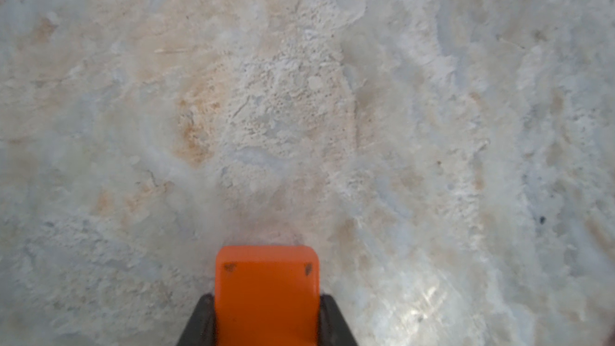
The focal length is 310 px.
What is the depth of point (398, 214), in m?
0.106
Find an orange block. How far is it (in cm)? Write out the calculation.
Position in the image: (266, 278)
Endpoints: (216, 324), (317, 324)
Span in pixels = 317 − 216 = 101 px
Real span ≈ 2.7 cm
Depth = focal length × real span ÷ span in pixels = 310 × 2.7 ÷ 101 = 8.3 cm
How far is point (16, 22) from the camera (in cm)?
10.5
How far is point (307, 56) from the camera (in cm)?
10.9
